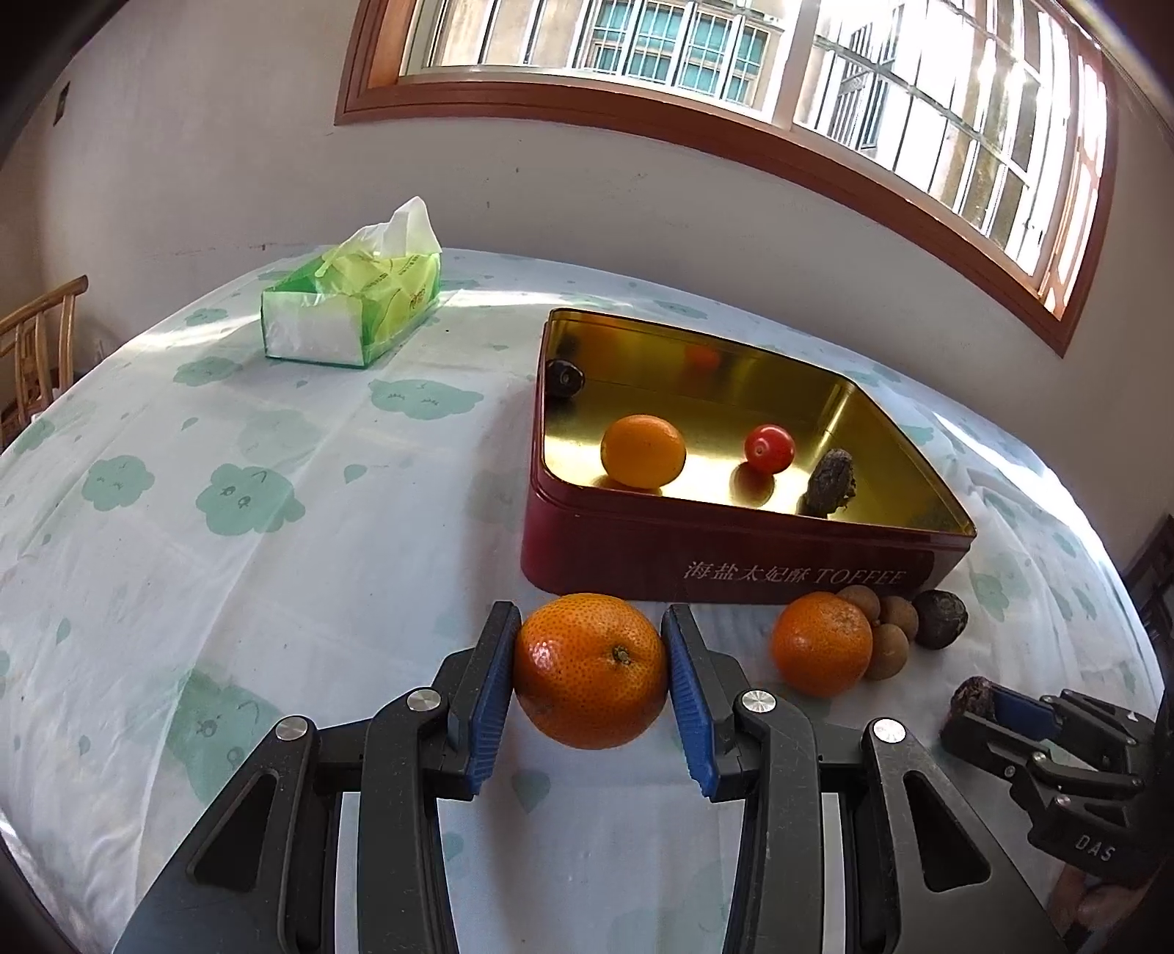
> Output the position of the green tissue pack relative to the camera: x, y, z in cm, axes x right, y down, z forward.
(-14.9, -11.6, 24.0)
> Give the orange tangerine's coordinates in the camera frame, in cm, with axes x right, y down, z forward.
(0.1, 3.9, 9.5)
